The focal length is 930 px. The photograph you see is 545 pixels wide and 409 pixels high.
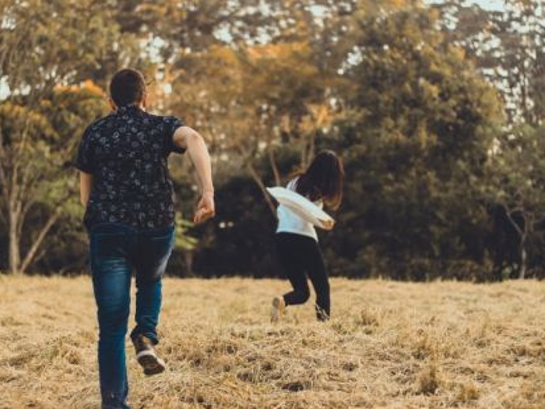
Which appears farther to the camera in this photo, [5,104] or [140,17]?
[140,17]

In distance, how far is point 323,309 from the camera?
8.46 metres

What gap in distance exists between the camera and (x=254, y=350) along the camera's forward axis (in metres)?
6.65

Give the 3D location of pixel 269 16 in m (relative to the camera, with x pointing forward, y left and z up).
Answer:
(31.47, 0.09, 6.36)

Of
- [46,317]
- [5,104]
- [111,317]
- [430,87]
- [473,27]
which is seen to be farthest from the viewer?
[473,27]

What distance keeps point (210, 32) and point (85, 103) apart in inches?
342

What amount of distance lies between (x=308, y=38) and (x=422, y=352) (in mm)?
24412

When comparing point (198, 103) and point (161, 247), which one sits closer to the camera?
point (161, 247)

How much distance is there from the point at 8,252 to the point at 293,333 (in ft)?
58.2

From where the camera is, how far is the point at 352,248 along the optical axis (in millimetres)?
26662

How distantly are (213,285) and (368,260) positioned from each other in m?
9.02

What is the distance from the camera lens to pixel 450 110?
25818 mm

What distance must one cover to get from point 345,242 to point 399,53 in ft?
18.6

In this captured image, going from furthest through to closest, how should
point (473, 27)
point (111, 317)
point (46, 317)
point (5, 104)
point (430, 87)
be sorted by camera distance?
point (473, 27) > point (430, 87) > point (5, 104) > point (46, 317) > point (111, 317)

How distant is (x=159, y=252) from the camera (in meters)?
5.38

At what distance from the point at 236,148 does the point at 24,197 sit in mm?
8235

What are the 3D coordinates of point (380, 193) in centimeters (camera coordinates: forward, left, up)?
(2598, -300, 31)

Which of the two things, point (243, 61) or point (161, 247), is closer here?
point (161, 247)

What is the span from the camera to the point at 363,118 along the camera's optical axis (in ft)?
88.1

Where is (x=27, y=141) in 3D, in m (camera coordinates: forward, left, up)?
(22.34, 5.95, 1.52)

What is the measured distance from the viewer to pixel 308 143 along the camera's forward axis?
28.3 metres

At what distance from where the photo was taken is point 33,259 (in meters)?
24.9

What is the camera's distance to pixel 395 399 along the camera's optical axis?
18.9 feet
